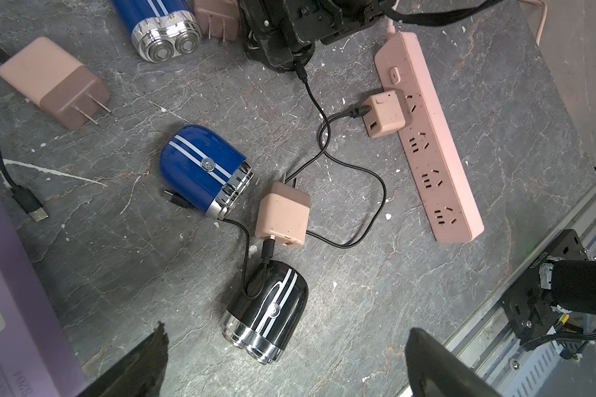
front-most of the thin black lead, the pink charger - The pink charger.
viewer distance to the charger cube - 26.6 cm.
the stiff plug or the loose black shaver at pixel x=267, y=310 in front - The loose black shaver.
max dimension of the pink power strip - 26.6 cm.
